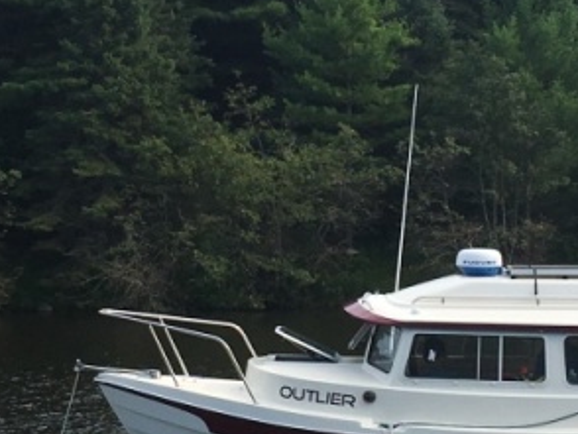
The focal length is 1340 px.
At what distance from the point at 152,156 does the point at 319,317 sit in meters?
11.0

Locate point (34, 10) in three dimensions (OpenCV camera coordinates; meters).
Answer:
(-12.14, -9.88, 65.92)

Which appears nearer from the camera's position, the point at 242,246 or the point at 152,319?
the point at 152,319

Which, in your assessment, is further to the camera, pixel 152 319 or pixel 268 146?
pixel 268 146

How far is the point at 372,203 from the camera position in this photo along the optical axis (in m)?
64.2

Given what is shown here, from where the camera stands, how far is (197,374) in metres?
36.8

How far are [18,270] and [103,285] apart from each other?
3997 mm

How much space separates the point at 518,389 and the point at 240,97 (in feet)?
152

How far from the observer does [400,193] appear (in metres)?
66.2

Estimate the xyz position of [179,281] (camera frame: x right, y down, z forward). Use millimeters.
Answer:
(-4838, 2896, 60468)

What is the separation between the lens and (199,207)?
61039 mm

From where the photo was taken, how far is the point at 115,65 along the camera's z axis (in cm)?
6102

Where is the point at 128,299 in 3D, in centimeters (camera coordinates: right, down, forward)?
(-679, 352, 5795)

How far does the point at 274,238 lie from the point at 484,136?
36.0ft

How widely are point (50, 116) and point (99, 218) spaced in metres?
5.46

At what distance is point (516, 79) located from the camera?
2451 inches

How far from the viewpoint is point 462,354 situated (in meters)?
22.2

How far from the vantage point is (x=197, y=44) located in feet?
227

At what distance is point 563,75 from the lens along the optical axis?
6670 centimetres

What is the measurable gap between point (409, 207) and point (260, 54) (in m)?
15.8
